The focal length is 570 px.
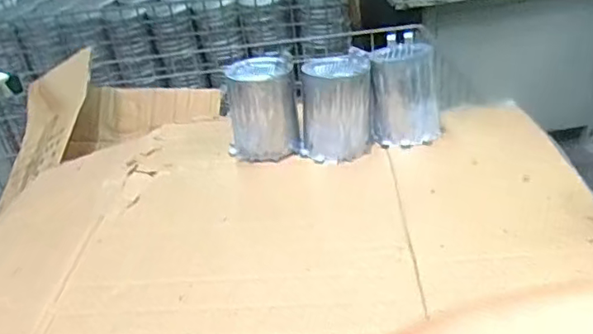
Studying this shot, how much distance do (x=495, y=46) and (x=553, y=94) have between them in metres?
0.31

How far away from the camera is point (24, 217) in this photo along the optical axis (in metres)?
0.73

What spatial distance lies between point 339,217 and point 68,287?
282 millimetres

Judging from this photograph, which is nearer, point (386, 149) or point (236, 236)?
point (236, 236)

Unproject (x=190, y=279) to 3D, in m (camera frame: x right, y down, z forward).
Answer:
(-0.103, 0.109, 0.551)

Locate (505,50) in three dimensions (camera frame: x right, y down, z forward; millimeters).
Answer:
(758, -425, 2065)

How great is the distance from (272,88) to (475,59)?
157.0 cm

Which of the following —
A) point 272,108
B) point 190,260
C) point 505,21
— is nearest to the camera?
point 190,260

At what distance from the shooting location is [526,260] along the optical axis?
21.00 inches

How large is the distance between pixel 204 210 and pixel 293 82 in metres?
0.20

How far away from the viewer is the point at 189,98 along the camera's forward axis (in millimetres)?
1261

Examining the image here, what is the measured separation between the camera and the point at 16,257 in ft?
2.04

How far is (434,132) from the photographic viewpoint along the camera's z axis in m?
0.73

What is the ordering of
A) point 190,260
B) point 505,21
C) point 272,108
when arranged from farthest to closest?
1. point 505,21
2. point 272,108
3. point 190,260

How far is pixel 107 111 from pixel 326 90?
0.70 metres

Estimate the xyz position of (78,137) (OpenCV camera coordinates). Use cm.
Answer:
(-45.5, -6.1, 118.7)

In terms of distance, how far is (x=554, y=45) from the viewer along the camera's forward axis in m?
2.06

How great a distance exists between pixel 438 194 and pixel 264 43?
3.461 feet

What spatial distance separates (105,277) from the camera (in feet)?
1.81

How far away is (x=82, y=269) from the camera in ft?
1.87

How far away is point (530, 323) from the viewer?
269 millimetres

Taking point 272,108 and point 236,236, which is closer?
point 236,236

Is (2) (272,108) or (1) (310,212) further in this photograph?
(2) (272,108)
